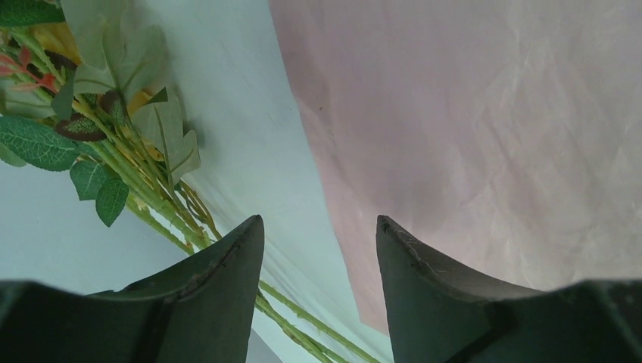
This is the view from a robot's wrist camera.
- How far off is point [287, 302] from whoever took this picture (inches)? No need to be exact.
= 12
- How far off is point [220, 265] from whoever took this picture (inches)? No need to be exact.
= 3
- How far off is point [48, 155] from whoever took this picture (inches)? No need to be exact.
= 8
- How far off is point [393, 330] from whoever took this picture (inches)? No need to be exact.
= 4
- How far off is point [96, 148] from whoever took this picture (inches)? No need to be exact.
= 8
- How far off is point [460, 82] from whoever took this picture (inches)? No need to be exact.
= 4
